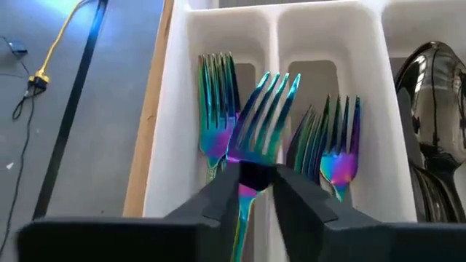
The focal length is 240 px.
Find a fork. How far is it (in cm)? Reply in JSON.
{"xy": [338, 163], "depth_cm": 13.0}
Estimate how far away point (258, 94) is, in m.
0.129
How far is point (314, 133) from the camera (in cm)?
13.6
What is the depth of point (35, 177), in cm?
127.3
